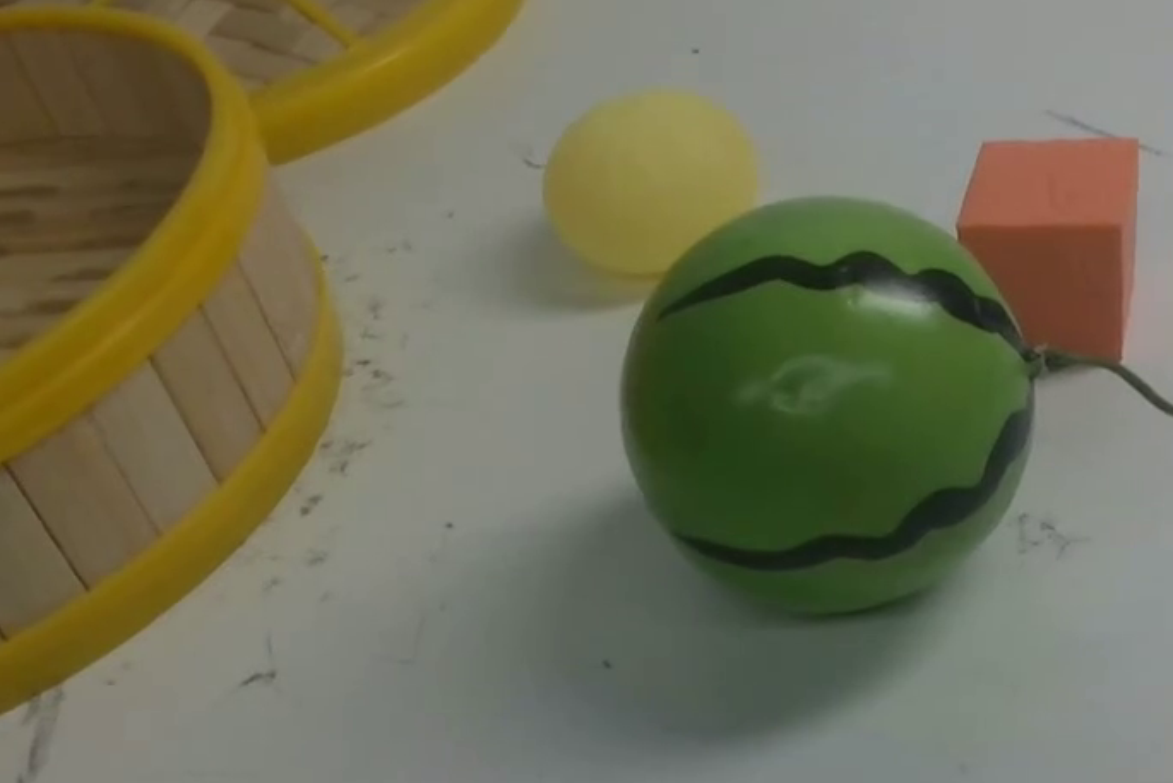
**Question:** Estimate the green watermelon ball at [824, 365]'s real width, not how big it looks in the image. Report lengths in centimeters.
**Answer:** approximately 7.3 cm

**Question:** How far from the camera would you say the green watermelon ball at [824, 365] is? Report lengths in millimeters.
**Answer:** approximately 255 mm

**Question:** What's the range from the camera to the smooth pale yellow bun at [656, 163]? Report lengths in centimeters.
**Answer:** approximately 38.0 cm

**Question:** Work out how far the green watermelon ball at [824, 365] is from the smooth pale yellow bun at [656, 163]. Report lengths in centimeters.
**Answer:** approximately 14.5 cm

